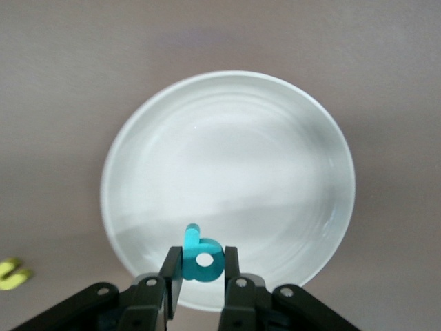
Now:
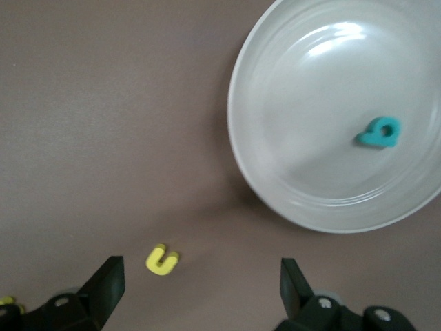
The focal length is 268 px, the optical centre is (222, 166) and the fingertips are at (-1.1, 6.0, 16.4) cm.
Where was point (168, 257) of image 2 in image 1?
[16, 273]
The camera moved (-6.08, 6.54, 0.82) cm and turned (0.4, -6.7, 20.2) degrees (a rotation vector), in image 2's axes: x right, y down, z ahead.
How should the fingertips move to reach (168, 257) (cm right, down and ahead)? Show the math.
Same point in image 1: (16, 273)
Lens distortion: small
With the camera's turn undone = (16, 273) rotated by (-0.4, 6.7, -20.2) degrees = (106, 323)
Disparity in y = 323 − 257 = 66 px
Pixels from centre = 323 − 166 = 157 px
Depth = (focal length × move down − pixels from centre × move ahead) / disparity = (268 × 6.54 − 157 × 0.82) / 66 = (1752.72 − 128.74) / 66 = 1623.98 / 66 = 24.6 cm
Right of the camera = (x − centre x) × depth / focal length = (168 − 222) × 24.6 / 268 = -5.0 cm
Down from the camera = (y − centre y) × depth / focal length = (257 − 166) × 24.6 / 268 = 8.4 cm
Offset = (right, down, depth) − fingertips = (-5.0, 8.4, 24.6) − (-1.1, 6.0, 16.4) = (-3.9, 2.4, 8.2) cm
Between the fingers? no
